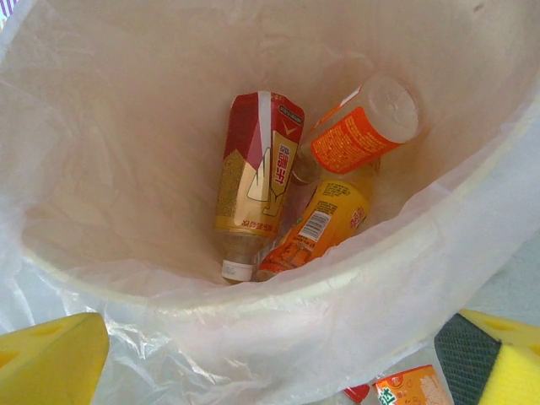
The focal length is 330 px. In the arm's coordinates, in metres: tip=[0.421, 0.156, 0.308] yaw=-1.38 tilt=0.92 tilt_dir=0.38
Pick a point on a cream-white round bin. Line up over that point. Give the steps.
Cream-white round bin: at (252, 290)
Spot straight below the gripper: (271, 328)
Gap right in the image: about -0.002 m
Gap up in the image: about 0.009 m
Image right, in the arm's axes = (cos(yaw), sin(yaw)) = (cos(-1.38), sin(-1.38)) = (0.190, -0.982)
Image up, in the arm's axes = (-sin(yaw), cos(yaw)) = (0.982, 0.190)
Move = gap right * image right + gap up * image up = -0.002 * (0.190, -0.982) + 0.009 * (0.982, 0.190) = (0.008, 0.004) m
Target = tip + move = (0.421, 0.156) + (0.008, 0.004) = (0.429, 0.160) m
Distance to move = sqrt(0.008^2 + 0.004^2) = 0.009 m
Lined up before moving (within 0.02 m)? 0.009 < 0.02, so yes
